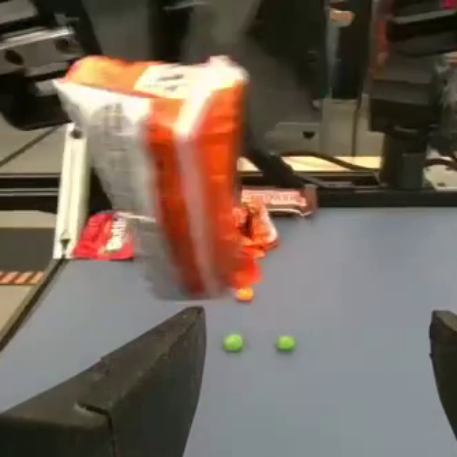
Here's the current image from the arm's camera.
- The packet near [168, 179] sits on which side of the fingers, left or right? Answer in a sentence.
- The side of the gripper that the packet near [168, 179] is on is the left.
- Compute the up-down displacement of the packet near [168, 179] from the gripper's pointing axis in the gripper's own frame. (in inches) Answer in a sentence.
- According to the wrist camera, the packet near [168, 179] sits relative to the claw's center line at 1.6 inches up.
